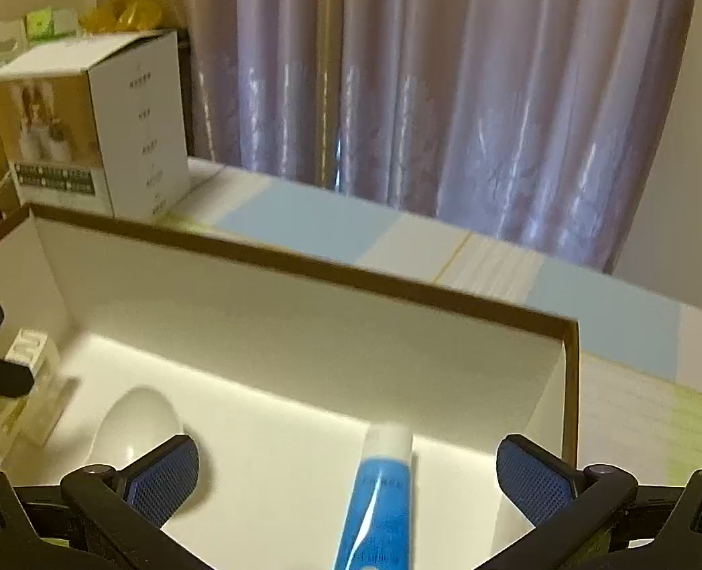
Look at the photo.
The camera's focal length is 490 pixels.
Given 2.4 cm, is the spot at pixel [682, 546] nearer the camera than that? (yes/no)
no
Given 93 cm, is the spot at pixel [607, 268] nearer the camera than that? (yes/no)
no
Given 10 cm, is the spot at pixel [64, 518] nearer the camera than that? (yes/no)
yes
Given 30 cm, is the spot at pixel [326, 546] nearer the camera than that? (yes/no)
yes
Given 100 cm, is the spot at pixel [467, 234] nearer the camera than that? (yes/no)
yes
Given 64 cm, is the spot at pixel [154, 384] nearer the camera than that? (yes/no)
yes
